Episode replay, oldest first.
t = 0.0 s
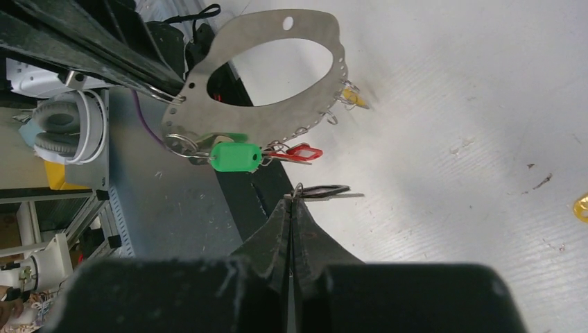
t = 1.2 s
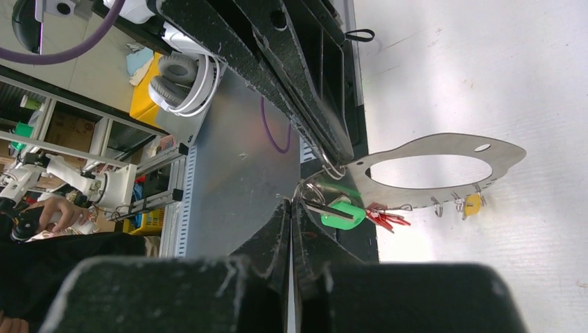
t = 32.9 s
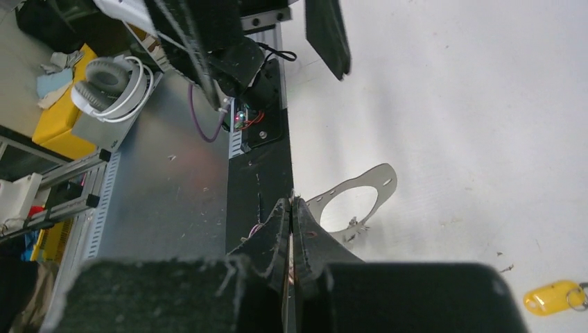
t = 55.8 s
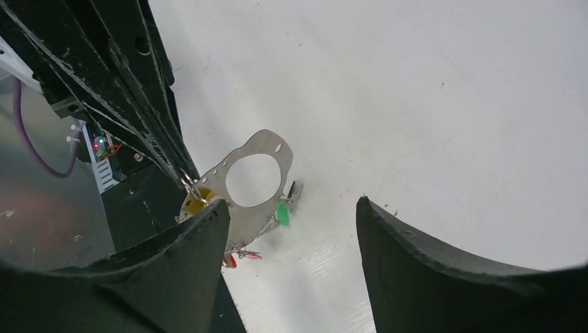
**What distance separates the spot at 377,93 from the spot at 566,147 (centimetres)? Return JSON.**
{"result_cm": 25.0}

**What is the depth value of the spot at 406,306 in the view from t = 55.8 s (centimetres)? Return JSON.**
{"result_cm": 8.2}

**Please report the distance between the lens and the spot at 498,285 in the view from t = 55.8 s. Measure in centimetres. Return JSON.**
{"result_cm": 4.5}

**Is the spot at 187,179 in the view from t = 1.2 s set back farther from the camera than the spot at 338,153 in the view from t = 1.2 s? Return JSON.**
{"result": true}

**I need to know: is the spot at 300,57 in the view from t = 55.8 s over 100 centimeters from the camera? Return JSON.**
{"result": false}

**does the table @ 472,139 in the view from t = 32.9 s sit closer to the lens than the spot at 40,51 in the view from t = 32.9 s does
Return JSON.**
{"result": true}

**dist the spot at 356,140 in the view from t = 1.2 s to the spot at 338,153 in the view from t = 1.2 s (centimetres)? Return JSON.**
{"result_cm": 29.9}

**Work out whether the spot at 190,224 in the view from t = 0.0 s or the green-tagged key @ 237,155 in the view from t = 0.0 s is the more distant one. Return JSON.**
{"result": "spot at 190,224 in the view from t = 0.0 s"}

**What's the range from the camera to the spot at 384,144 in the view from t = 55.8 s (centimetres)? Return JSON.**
{"result_cm": 42.1}

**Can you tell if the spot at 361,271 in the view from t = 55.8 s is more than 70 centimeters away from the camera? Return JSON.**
{"result": false}

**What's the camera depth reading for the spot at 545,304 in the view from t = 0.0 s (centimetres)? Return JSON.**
{"result_cm": 25.4}

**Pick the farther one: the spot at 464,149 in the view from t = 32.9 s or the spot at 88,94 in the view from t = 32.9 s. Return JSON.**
{"result": "spot at 88,94 in the view from t = 32.9 s"}

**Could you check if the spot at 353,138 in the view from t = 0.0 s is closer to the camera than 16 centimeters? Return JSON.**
{"result": false}

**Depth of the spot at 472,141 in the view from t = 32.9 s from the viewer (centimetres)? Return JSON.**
{"result_cm": 37.4}

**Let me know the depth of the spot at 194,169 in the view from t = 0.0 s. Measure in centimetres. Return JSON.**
{"result_cm": 53.6}

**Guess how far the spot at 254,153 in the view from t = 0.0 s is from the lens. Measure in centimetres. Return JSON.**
{"result_cm": 22.3}

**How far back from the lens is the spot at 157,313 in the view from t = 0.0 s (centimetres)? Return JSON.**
{"result_cm": 3.0}

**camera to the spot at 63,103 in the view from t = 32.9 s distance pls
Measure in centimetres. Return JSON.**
{"result_cm": 212.0}

